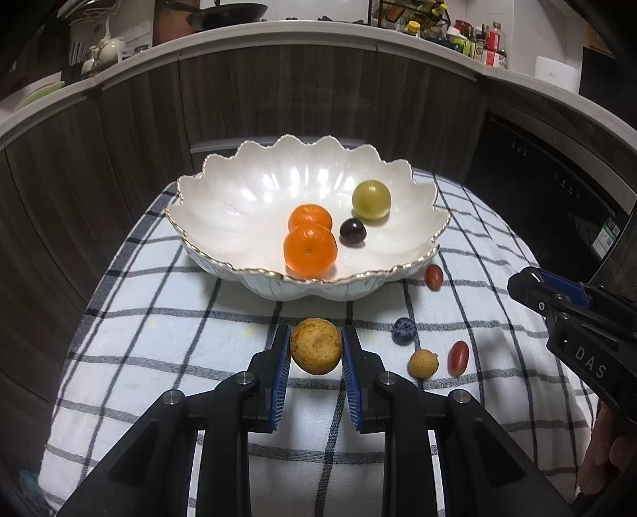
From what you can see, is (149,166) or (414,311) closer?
(414,311)

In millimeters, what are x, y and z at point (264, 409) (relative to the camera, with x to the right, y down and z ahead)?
(-15, 42, 64)

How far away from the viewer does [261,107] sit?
0.599 meters

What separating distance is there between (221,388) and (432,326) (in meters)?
0.187

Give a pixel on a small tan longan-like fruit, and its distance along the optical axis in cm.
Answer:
(423, 363), 15.6 cm

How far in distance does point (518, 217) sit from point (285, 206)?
2.107 feet

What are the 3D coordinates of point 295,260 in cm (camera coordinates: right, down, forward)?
(-1.6, -0.9, 20.2)

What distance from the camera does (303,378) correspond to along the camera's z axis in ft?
0.540

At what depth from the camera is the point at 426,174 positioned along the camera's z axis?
1.348 feet

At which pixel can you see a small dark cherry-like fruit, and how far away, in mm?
(352, 231), 242 mm

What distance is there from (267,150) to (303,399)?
0.313m

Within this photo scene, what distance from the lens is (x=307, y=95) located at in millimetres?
580

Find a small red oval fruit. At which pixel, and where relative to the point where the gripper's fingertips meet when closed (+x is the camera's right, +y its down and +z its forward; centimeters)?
[433, 276], offset (11.8, -2.9, 9.3)

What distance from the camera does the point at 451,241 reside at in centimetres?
27.9

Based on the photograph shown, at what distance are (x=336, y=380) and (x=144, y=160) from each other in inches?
37.38

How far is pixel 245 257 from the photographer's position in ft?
0.765

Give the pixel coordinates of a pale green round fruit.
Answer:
(371, 199)

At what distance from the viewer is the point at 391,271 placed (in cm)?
15.9

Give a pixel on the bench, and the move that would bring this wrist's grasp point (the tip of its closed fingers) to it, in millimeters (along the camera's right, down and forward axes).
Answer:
[159, 358], offset (-126, 36, 30)

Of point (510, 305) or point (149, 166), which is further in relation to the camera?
point (149, 166)

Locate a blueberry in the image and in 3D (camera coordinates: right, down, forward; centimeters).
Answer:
(404,330), at (7.1, 4.7, 18.1)

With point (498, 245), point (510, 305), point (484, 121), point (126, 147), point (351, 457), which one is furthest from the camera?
point (126, 147)

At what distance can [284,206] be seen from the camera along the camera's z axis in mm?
303
